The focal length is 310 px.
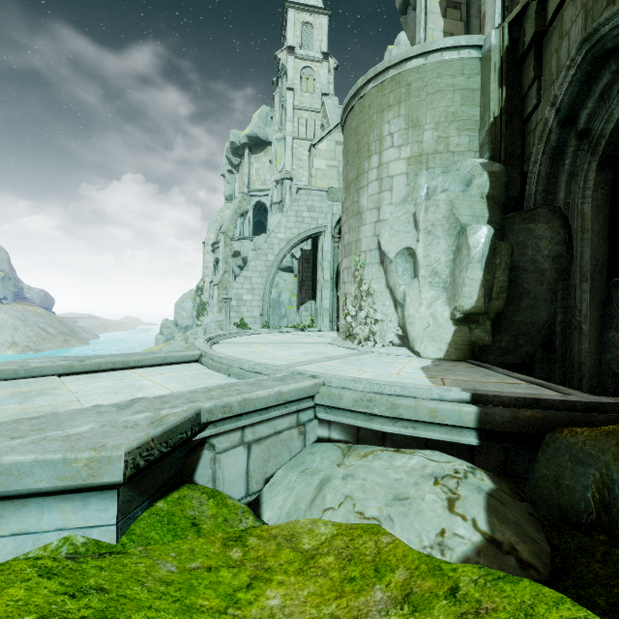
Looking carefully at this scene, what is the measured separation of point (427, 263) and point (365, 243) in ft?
7.51

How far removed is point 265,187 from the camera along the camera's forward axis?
41.4 m

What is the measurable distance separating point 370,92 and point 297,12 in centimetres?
4081

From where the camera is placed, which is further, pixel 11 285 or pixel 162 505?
pixel 11 285

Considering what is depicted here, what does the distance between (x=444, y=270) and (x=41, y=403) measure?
7.24m

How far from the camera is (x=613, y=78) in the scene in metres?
5.04

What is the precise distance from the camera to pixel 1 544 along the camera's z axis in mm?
2035

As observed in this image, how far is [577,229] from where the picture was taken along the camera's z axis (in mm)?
6137

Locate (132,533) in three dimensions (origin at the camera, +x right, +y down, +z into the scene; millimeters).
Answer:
(-1285, 1631, 2254)

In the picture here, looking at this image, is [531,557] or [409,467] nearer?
[531,557]

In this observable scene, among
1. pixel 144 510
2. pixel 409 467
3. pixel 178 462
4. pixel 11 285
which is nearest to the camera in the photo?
pixel 144 510

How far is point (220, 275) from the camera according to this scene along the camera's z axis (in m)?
38.2

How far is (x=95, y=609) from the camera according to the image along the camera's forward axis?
1264mm

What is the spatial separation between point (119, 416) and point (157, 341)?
51.4m

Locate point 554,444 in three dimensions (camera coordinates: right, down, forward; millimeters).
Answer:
(2431, 1338, 3068)

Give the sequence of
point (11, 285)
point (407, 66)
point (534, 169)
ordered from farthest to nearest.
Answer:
1. point (11, 285)
2. point (407, 66)
3. point (534, 169)

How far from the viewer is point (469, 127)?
7.67 meters

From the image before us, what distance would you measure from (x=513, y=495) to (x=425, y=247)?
5.32m

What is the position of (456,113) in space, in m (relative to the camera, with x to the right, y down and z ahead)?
(3.65, -4.87, 7.70)

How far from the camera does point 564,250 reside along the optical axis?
6250 millimetres

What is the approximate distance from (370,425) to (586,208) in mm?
6164

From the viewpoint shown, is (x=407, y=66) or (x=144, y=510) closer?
(x=144, y=510)

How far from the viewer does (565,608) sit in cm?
130
